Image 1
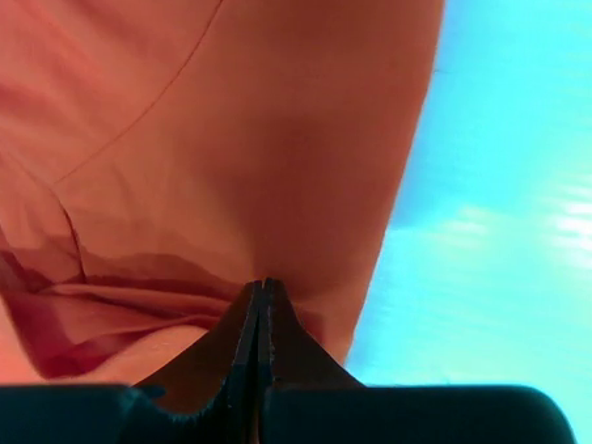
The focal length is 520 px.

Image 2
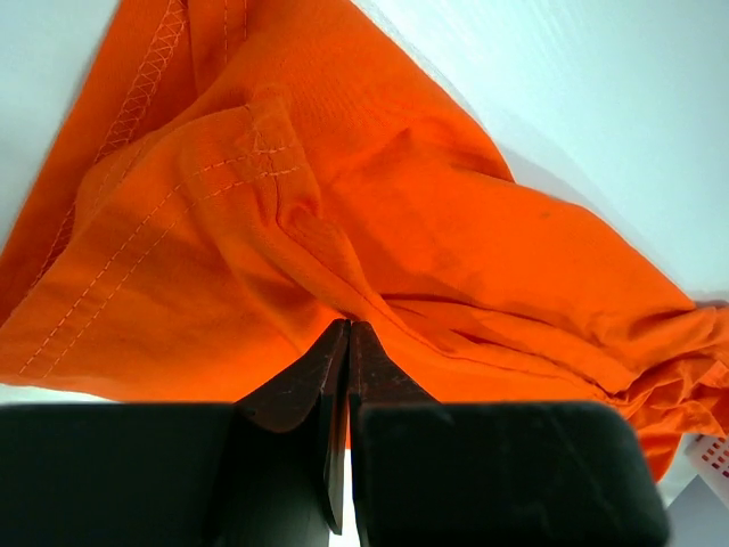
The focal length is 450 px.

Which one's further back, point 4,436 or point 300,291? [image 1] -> point 300,291
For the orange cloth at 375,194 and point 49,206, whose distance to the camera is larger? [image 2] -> the orange cloth at 375,194
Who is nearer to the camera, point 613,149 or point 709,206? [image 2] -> point 613,149
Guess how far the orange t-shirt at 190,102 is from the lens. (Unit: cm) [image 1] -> 13.5 cm
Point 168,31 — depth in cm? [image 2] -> 12.8 cm
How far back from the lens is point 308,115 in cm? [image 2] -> 13.9 cm
